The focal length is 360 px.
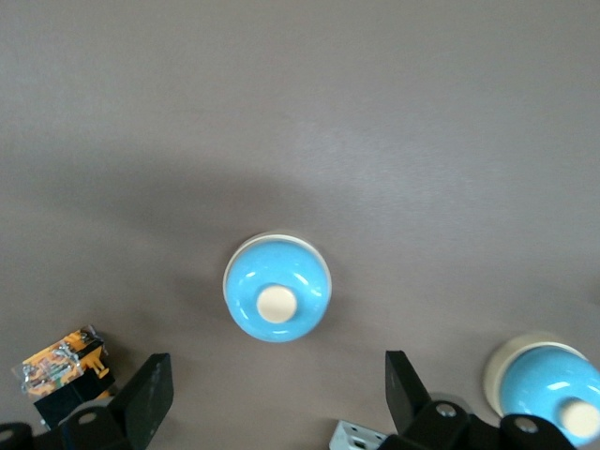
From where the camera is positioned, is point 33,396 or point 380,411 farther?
point 380,411

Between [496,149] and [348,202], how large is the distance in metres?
0.096

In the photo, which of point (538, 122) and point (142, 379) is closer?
point (142, 379)

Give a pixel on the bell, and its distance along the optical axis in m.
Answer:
[277,286], 0.188 m

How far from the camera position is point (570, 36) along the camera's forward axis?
212 millimetres

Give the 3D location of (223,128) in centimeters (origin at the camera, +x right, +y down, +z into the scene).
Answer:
(-4.6, -5.7, 21.3)

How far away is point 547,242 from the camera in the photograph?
0.744 feet

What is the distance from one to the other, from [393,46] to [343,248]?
0.403ft

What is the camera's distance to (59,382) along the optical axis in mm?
198

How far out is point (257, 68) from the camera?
0.687ft

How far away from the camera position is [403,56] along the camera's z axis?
0.692 ft

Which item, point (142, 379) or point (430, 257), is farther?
point (430, 257)

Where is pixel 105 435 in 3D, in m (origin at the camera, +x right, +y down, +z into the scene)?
(-0.052, 0.055, 0.095)

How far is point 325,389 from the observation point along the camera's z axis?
0.770 feet

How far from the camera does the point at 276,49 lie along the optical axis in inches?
8.21

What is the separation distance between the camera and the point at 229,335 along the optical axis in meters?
0.229

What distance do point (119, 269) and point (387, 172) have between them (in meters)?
0.174

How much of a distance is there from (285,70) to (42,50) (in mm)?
139
